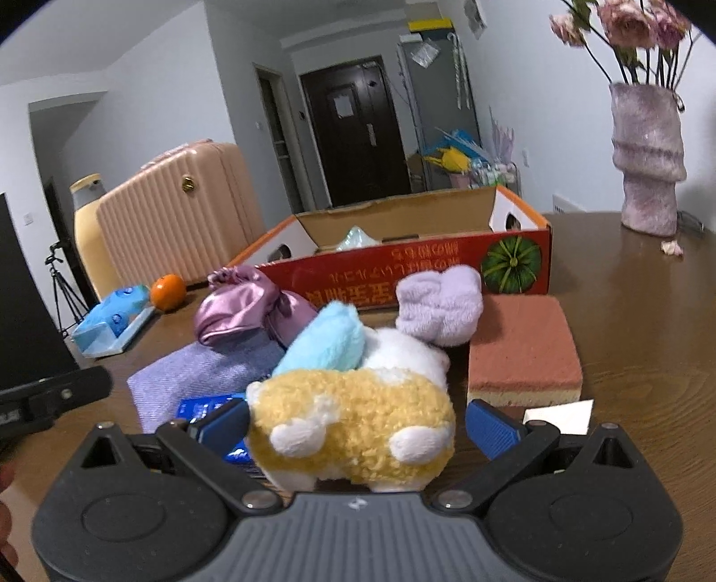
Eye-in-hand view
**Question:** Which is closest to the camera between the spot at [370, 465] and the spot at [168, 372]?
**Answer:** spot at [370, 465]

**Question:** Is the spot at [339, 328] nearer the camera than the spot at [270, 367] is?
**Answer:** Yes.

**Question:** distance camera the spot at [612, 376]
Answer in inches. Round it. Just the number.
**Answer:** 7

